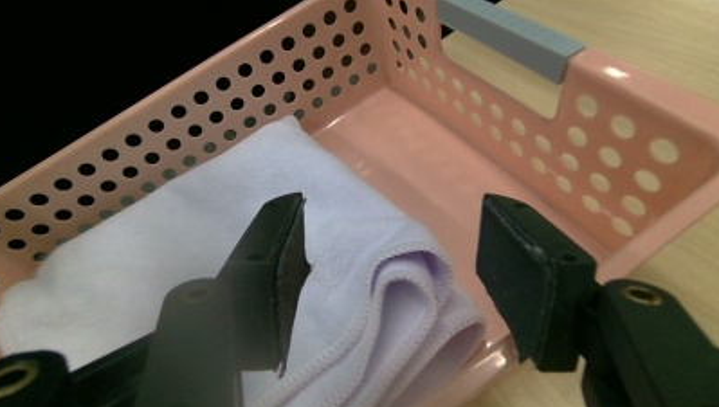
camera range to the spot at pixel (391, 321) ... 15.2 centimeters
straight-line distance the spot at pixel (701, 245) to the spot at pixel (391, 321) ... 14.4 centimeters
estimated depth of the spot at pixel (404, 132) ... 25.9 centimeters
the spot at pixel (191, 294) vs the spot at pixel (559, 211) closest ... the spot at pixel (191, 294)
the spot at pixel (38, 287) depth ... 20.5 centimeters
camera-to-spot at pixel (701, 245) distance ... 17.3 centimeters
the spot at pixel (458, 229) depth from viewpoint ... 20.9 centimeters
